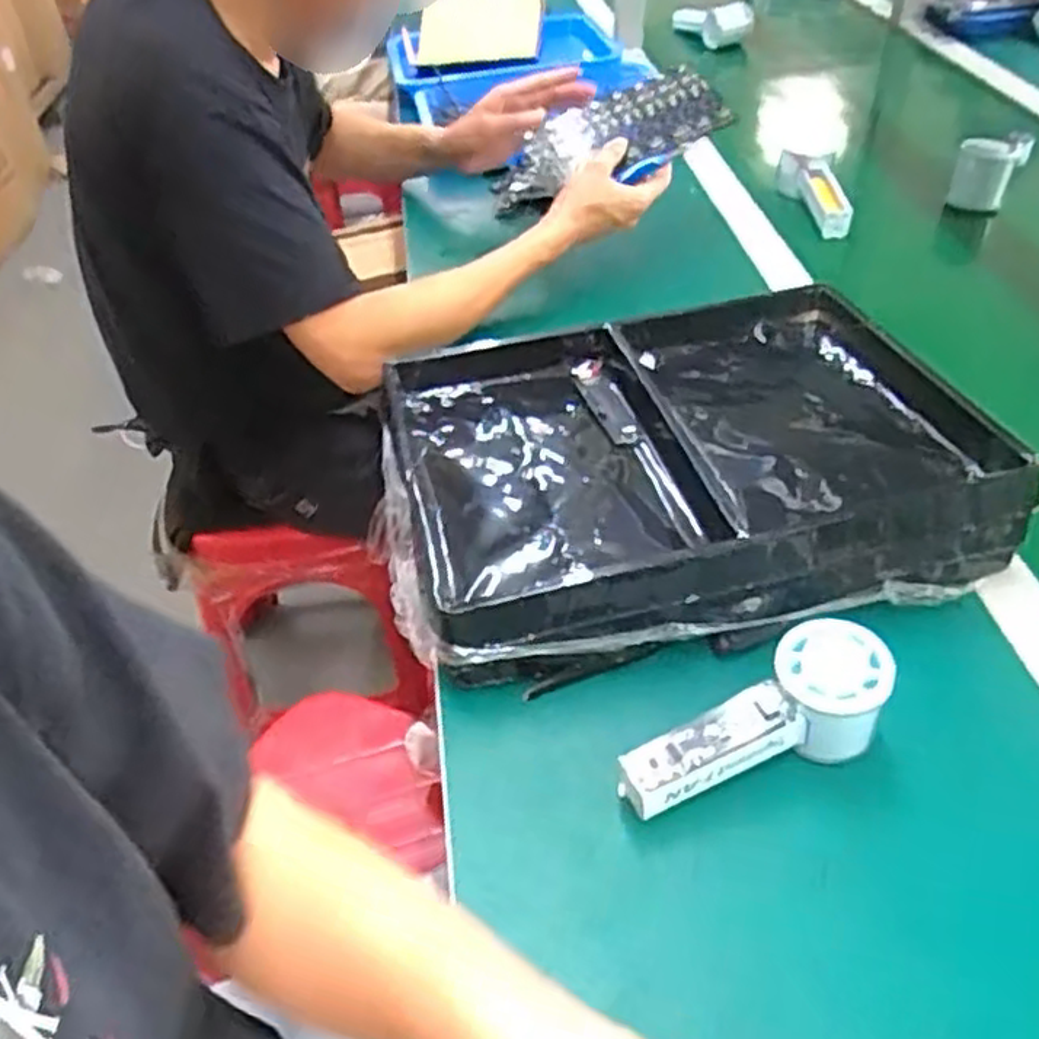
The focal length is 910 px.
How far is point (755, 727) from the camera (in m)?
0.46
